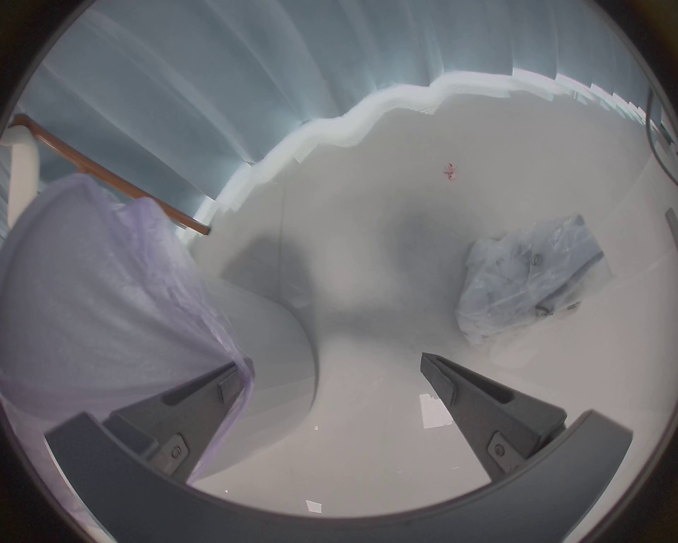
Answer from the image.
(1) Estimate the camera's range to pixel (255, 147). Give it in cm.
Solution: Maybe 34.5 centimetres.
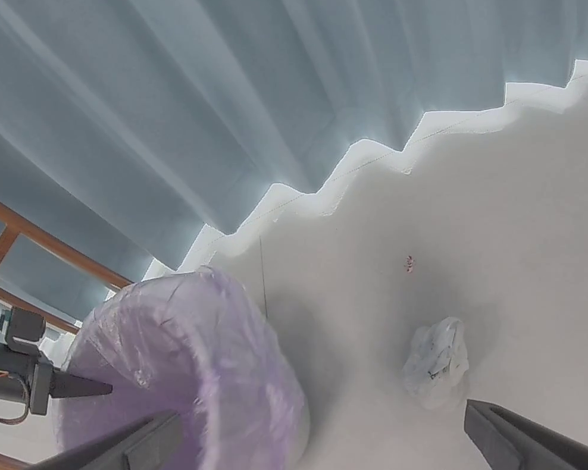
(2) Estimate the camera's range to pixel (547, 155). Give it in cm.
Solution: Maybe 45.7 centimetres.
